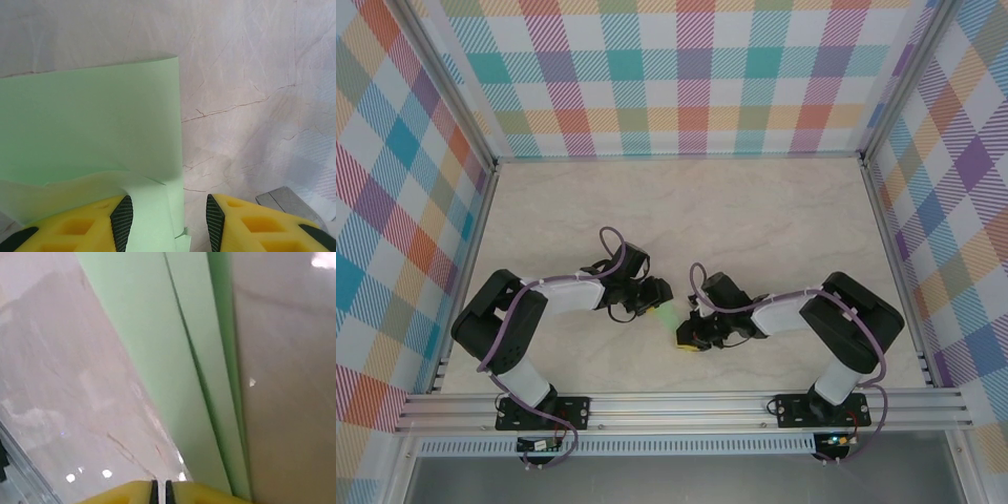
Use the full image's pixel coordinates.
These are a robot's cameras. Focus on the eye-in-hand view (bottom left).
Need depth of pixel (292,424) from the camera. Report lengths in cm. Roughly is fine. approximately 6 cm
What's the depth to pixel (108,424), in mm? approximately 124 mm
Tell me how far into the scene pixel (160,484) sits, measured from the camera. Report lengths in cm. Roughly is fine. approximately 11 cm
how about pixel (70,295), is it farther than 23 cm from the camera no
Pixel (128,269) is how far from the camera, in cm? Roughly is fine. approximately 7 cm
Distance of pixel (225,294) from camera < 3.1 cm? no
